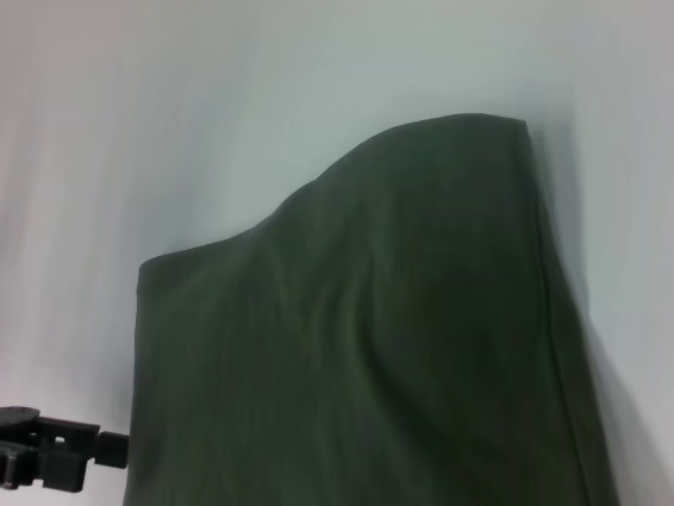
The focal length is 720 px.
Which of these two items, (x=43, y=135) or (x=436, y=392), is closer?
(x=436, y=392)

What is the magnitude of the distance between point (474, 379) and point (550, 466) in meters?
0.04

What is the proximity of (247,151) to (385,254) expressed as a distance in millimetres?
182

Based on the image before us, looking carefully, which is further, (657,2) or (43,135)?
(43,135)

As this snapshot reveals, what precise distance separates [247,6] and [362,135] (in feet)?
0.52

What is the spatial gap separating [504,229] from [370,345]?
71mm

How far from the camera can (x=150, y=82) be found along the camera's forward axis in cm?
54.8

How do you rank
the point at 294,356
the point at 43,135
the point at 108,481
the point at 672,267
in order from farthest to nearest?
the point at 43,135
the point at 108,481
the point at 294,356
the point at 672,267

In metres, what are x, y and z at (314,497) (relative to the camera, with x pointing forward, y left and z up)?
(0.296, 0.009, -0.100)

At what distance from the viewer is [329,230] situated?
330 mm

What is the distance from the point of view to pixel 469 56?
350 mm

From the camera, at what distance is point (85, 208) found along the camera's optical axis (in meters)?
0.57

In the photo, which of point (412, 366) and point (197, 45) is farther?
point (197, 45)

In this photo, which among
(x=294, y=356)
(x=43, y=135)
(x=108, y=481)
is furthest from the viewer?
(x=43, y=135)

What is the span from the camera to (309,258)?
33.6cm

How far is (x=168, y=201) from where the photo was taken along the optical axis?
49.7 centimetres

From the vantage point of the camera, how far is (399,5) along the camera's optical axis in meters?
0.39

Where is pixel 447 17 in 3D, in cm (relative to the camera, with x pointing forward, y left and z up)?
(36.5, -5.6, 11.9)

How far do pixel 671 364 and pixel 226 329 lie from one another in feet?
0.68

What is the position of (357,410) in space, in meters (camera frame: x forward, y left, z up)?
(0.291, -0.008, -0.063)

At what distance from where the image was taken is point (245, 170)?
448 mm

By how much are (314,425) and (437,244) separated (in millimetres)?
94

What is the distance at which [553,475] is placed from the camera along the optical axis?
25.4cm
